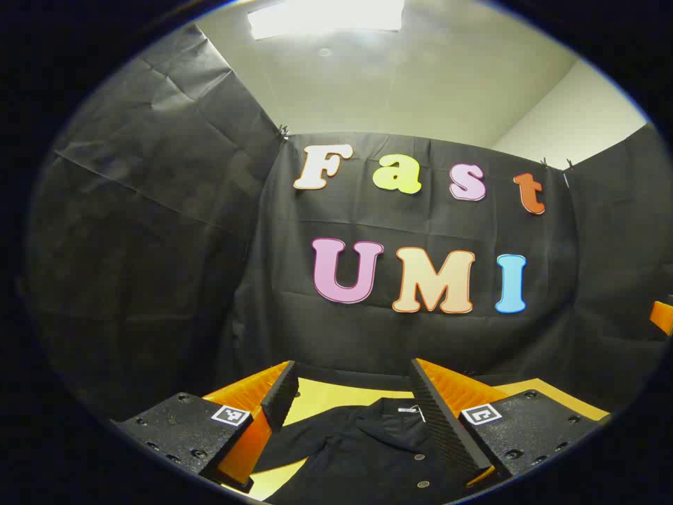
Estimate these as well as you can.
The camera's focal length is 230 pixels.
**What's the distance to the yellow table at <328, 393> from the camera position, in m? Roughly is fine.**
0.57

**For this image, determine the depth of the point at <369, 146>. (in m) Roughly is fine.**
1.05

**what is distance of the point at <330, 370> to the camera
(in m) Roughly is fine.**
0.85

